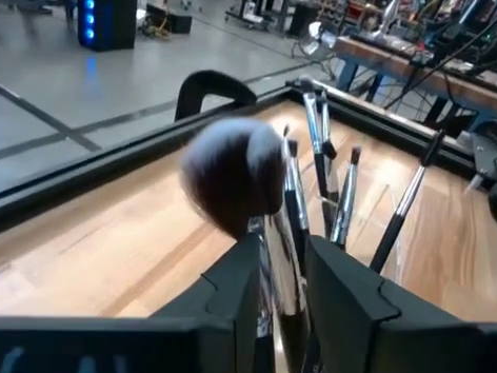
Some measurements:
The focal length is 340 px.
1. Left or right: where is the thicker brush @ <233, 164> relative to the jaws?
left
